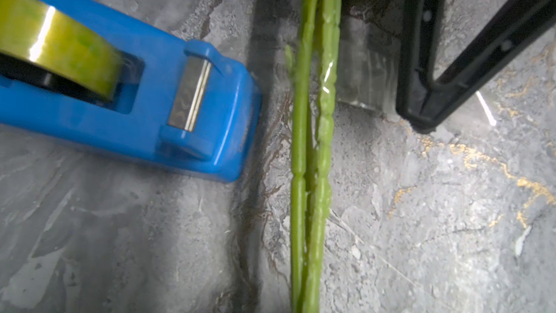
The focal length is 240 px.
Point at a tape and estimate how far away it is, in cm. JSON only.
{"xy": [55, 51], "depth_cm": 7.9}
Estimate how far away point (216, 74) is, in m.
0.093
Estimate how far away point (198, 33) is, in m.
0.126
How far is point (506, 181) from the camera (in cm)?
11.5
